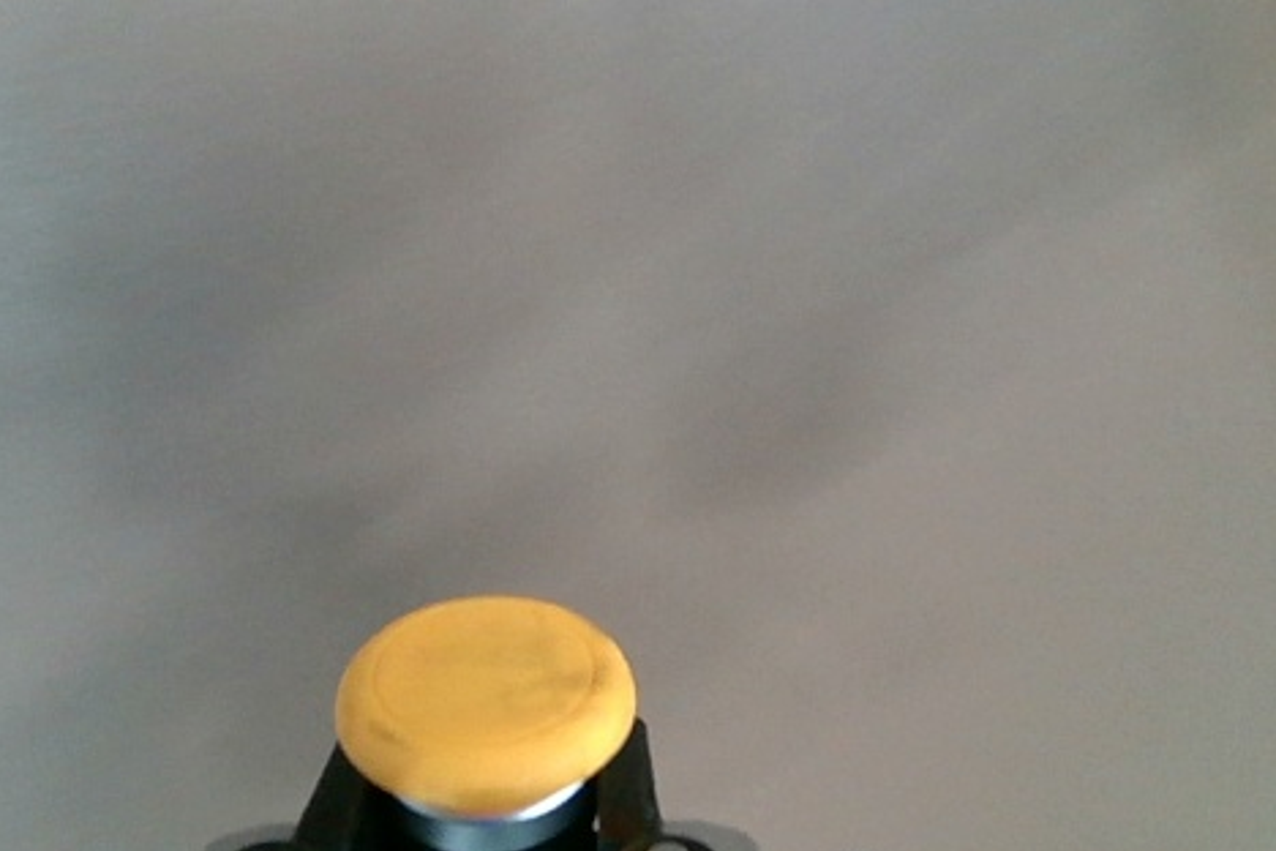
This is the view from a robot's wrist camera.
narrower than 2in, the yellow cap? Return a boolean.
Answer:
True
